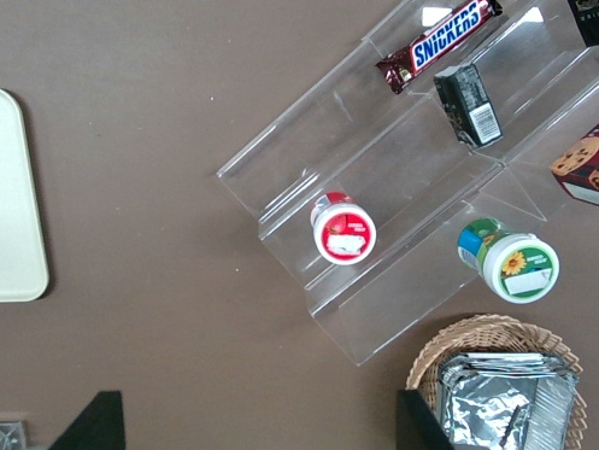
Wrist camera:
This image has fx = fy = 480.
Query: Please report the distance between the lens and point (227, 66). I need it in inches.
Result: 21.3 inches
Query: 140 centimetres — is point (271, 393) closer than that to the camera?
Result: Yes
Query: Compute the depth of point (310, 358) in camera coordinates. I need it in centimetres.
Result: 63.9 centimetres
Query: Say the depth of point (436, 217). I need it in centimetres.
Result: 57.7 centimetres
